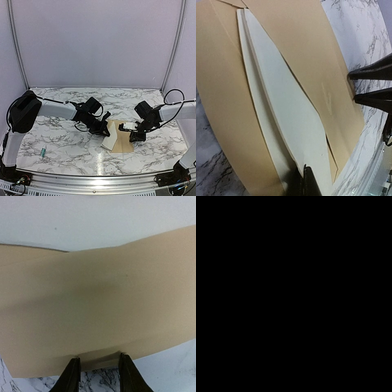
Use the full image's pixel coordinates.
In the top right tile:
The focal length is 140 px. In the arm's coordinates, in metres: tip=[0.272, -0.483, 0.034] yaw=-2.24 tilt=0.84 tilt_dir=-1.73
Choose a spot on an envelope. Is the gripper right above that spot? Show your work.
Envelope: pixel (308, 41)
Where the gripper would land: (289, 164)
Error right in the picture: about 0.027 m
Error up in the picture: about 0.105 m
Picture right, in the arm's axes = (cos(yaw), sin(yaw)) = (cos(-2.24), sin(-2.24)) = (-0.620, -0.784)
Picture up, in the arm's axes = (-sin(yaw), cos(yaw)) = (0.784, -0.620)
Move = error right * picture right + error up * picture up = 0.027 * (-0.620, -0.784) + 0.105 * (0.784, -0.620) = (0.066, -0.086) m
Goal = tip + move = (0.272, -0.483) + (0.066, -0.086) = (0.338, -0.569) m
Length of the move = sqrt(0.066^2 + (-0.086)^2) = 0.108 m
Lined up (within 0.02 m)? 0.108 >= 0.02, so no
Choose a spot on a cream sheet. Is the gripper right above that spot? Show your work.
Cream sheet: pixel (288, 105)
Where the gripper would land: (289, 164)
Error right in the picture: about 0.001 m
Error up in the picture: about 0.048 m
Picture right, in the arm's axes = (cos(yaw), sin(yaw)) = (cos(-2.24), sin(-2.24)) = (-0.620, -0.784)
Picture up, in the arm's axes = (-sin(yaw), cos(yaw)) = (0.784, -0.620)
Move = error right * picture right + error up * picture up = 0.001 * (-0.620, -0.784) + 0.048 * (0.784, -0.620) = (0.037, -0.031) m
Goal = tip + move = (0.272, -0.483) + (0.037, -0.031) = (0.309, -0.514) m
Length of the move = sqrt(0.037^2 + (-0.031)^2) = 0.048 m
Lined up (within 0.02 m)? 0.048 >= 0.02, so no
